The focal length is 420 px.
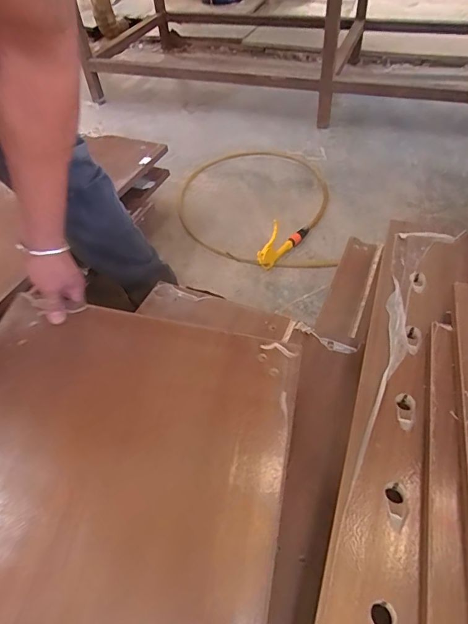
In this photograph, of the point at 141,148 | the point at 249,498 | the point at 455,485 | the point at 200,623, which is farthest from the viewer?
the point at 141,148

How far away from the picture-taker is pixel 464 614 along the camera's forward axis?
312 mm

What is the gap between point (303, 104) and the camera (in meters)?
1.456

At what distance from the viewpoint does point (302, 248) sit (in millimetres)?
1080

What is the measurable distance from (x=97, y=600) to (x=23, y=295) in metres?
0.410

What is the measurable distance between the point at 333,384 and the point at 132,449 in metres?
0.308

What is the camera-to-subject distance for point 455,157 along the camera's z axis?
49.67 inches

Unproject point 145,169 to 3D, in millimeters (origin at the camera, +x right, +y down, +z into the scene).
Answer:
(-216, -346, 1025)

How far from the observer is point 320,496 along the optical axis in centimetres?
53.3

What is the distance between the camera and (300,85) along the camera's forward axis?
1.417 meters

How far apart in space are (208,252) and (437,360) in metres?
0.729

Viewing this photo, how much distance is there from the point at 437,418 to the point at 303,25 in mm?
2290

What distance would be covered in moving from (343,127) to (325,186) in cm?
34.9

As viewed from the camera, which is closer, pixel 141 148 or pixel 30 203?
pixel 30 203

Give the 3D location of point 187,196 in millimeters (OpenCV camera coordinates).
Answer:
(-141, -348, 1269)

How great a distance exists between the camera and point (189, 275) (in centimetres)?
107.7

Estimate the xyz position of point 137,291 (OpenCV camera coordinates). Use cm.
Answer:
(-19.7, -4.2, 86.2)

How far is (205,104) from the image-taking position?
1.603 meters

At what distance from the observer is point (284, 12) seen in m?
2.189

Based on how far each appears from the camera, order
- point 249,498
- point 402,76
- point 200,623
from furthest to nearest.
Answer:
point 402,76
point 249,498
point 200,623

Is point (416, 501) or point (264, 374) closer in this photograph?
point (416, 501)

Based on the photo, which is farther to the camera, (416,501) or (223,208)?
(223,208)

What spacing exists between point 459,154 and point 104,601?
1392mm
